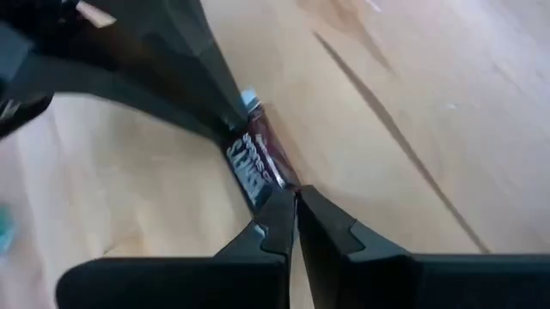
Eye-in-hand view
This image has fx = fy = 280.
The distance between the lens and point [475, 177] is 9.3 centimeters.
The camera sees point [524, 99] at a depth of 9.0 centimeters.
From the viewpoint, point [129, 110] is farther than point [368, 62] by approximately 5.5 centimeters.
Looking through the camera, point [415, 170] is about 10.0 centimeters away.
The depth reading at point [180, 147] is 14.8 centimeters.
